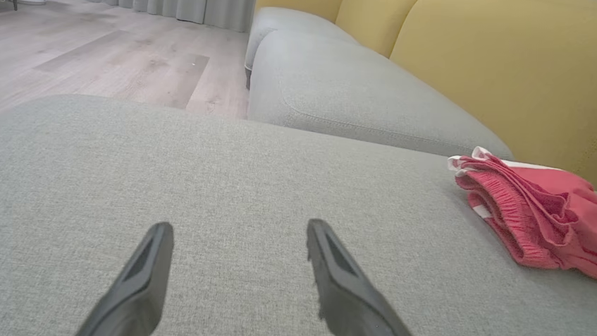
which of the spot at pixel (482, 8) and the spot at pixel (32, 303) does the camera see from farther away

Farther: the spot at pixel (482, 8)

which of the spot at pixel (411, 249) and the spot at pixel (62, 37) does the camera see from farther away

Farther: the spot at pixel (62, 37)

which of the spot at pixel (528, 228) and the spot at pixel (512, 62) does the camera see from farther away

Farther: the spot at pixel (512, 62)

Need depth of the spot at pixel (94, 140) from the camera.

It's about 33.3 cm away.

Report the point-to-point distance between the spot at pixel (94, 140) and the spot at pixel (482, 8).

roughly 126.0 cm

